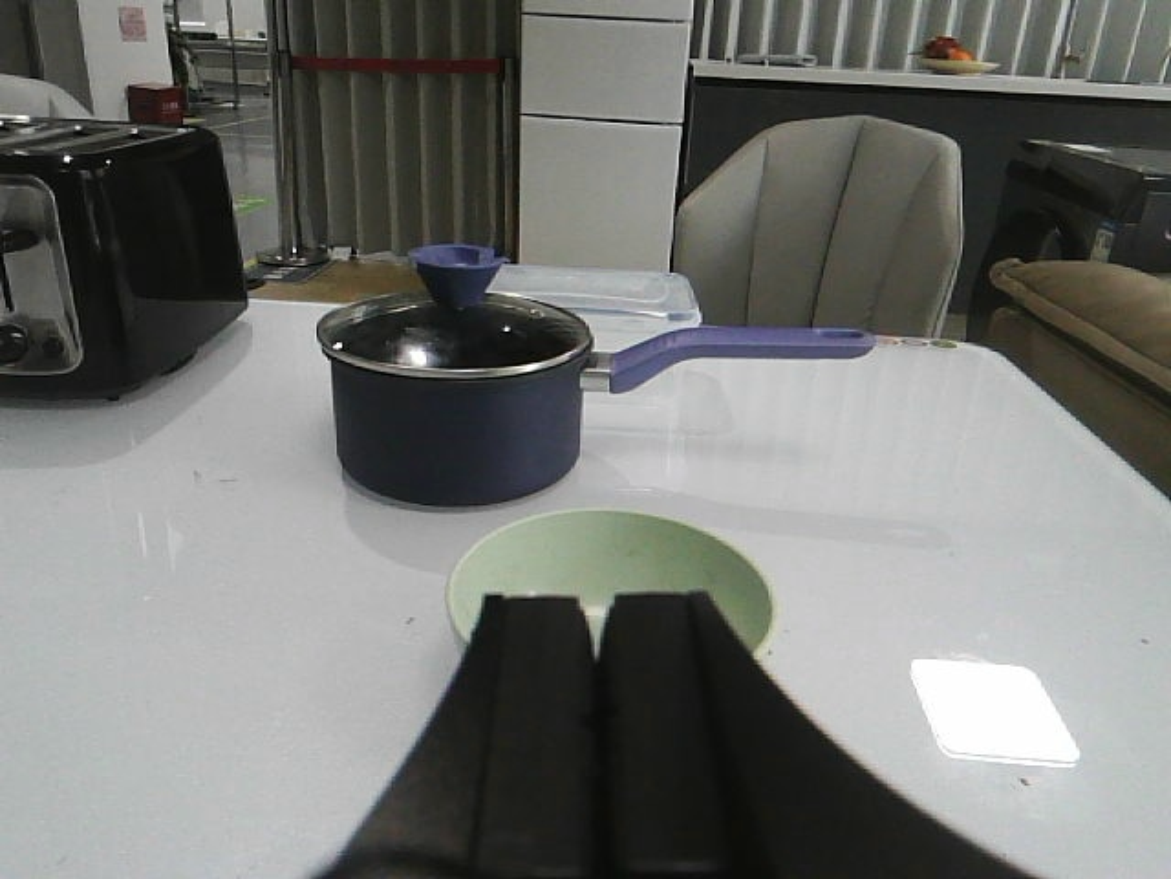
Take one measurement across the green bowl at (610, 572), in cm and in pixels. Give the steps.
Real size ≈ 13.5 cm
Opposite edges: (453, 572), (769, 586)
Apparent size = sqrt((769 - 453)^2 + (586 - 572)^2) = 316 px
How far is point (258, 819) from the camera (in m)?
0.328
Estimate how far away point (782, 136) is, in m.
1.574
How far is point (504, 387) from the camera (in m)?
0.517
